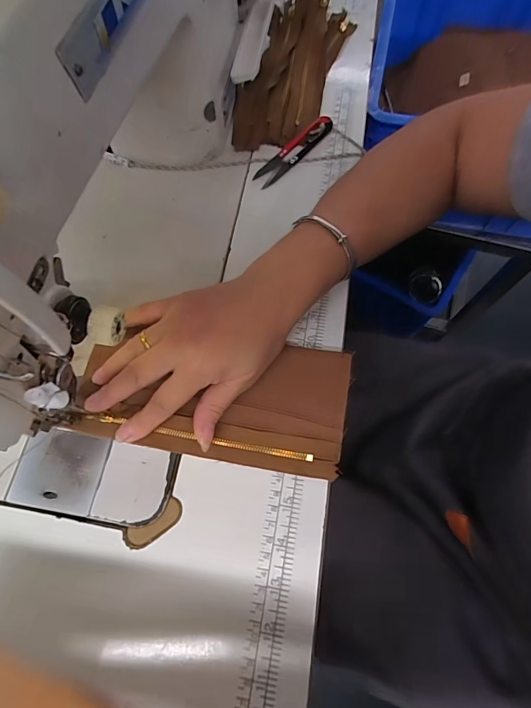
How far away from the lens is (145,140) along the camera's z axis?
14.10 inches

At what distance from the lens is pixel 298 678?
0.25 metres

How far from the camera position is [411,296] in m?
0.79

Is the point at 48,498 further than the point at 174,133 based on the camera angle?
No

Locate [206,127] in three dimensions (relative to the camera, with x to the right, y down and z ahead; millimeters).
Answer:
(-56, -212, 363)

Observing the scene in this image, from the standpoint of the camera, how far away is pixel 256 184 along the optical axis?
1.248 ft

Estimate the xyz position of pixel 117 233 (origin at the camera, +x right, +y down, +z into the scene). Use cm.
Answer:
(-14.2, -11.5, 37.1)

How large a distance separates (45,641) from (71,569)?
4.1 cm

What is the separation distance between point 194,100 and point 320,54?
19.2 cm

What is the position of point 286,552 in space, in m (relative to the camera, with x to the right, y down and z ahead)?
(0.014, 0.136, 0.275)

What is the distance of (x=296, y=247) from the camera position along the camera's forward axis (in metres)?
0.30

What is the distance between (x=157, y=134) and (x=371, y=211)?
20.7 centimetres

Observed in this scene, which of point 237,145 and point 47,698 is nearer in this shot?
point 47,698

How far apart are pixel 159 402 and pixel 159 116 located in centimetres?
24.6

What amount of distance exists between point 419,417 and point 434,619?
0.18 metres

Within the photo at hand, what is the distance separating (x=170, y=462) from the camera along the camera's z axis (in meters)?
0.30

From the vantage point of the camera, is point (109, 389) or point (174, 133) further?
point (174, 133)

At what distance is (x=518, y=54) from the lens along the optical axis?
2.120ft

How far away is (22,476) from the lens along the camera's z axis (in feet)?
0.96

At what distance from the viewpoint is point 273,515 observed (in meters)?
0.28

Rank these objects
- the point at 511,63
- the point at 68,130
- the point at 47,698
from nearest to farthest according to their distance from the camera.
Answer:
the point at 68,130 → the point at 47,698 → the point at 511,63

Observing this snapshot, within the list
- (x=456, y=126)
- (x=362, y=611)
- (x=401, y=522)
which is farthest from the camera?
(x=401, y=522)

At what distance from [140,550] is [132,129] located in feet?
1.13
